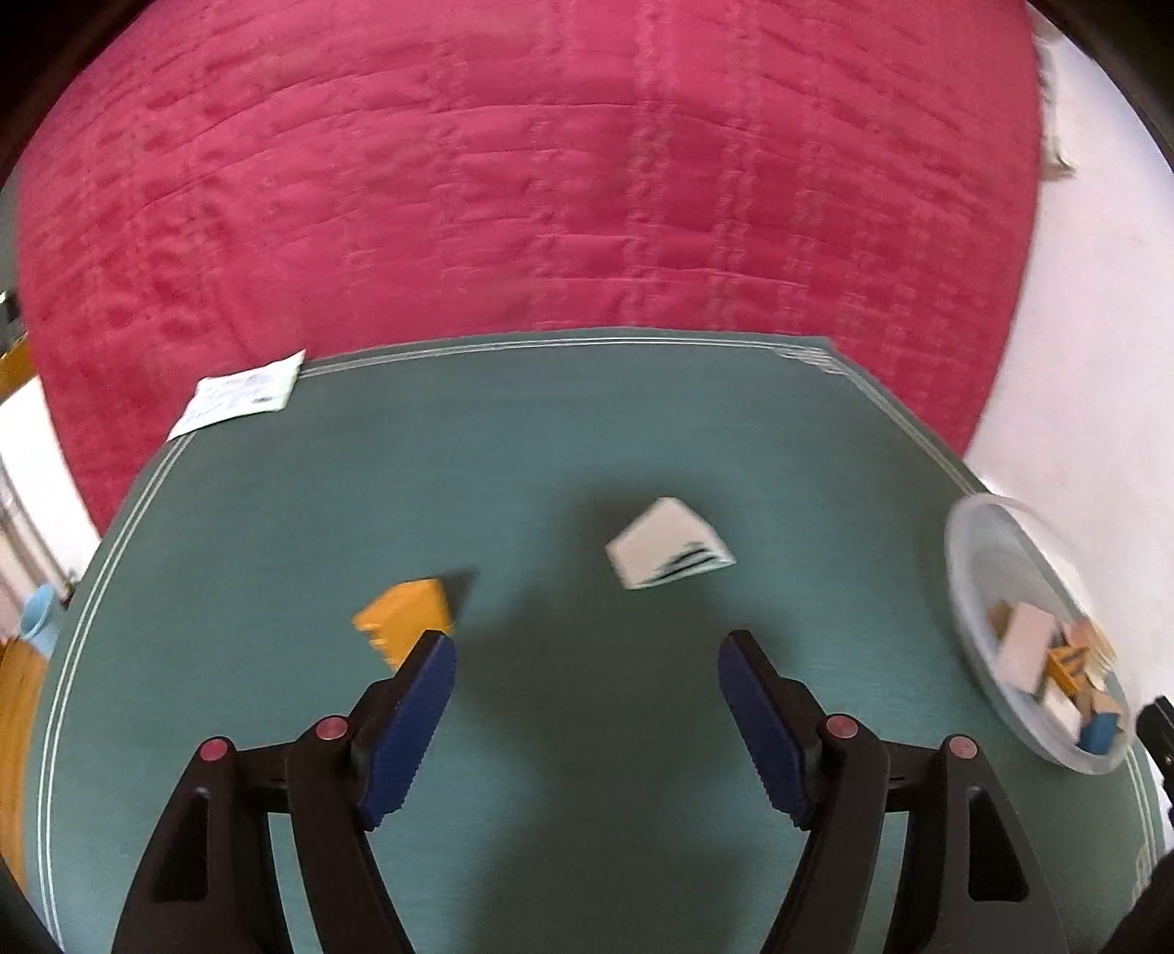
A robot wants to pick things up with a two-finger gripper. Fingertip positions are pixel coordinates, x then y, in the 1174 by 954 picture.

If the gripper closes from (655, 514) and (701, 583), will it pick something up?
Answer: Yes

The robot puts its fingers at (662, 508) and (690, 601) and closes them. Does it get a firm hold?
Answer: Yes

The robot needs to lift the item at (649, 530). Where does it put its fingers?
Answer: [[639, 508], [700, 597]]

